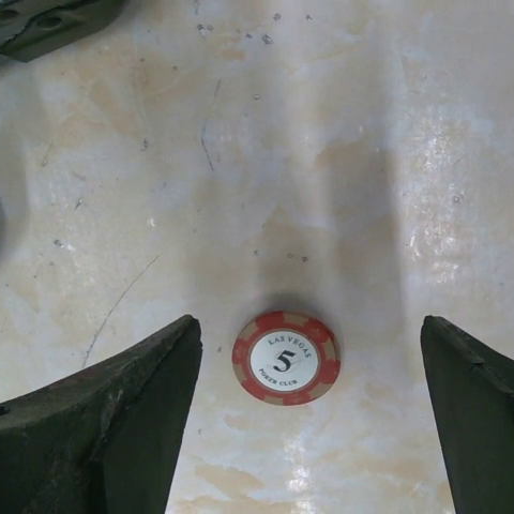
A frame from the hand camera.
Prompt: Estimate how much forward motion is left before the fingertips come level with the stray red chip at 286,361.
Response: 0.006 meters

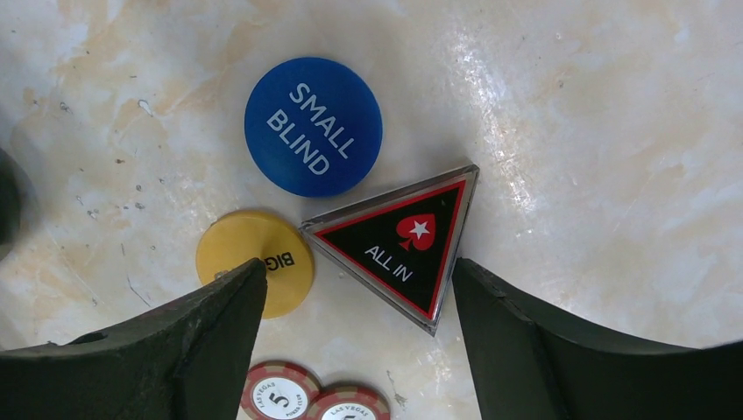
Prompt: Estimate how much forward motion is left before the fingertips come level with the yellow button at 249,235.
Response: 0.008 meters

